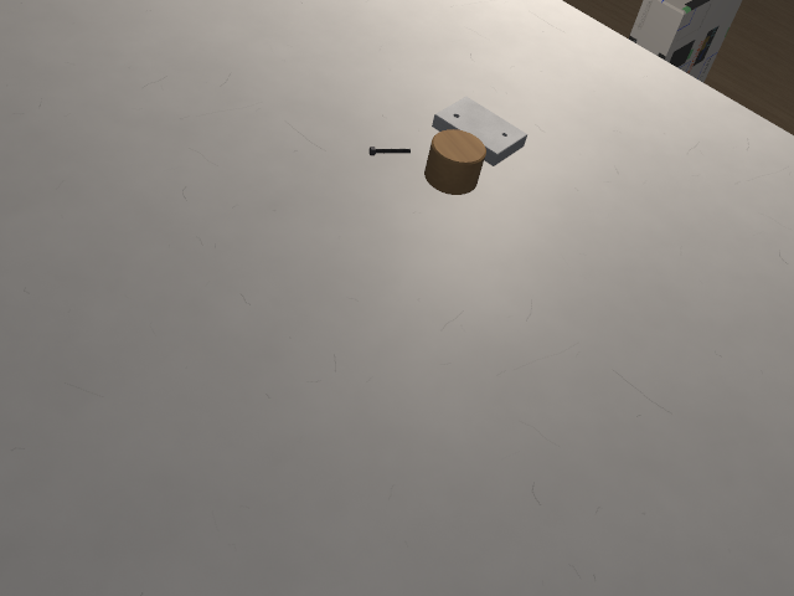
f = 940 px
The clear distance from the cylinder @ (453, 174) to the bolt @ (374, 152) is 1.8 cm.
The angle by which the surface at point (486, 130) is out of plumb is 90°.
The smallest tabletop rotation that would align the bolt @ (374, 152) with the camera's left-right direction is 12°.
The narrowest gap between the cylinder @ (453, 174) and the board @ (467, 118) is 1.9 cm.
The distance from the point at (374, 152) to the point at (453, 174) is 7.1 cm.
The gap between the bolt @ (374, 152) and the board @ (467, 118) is 4.3 cm.
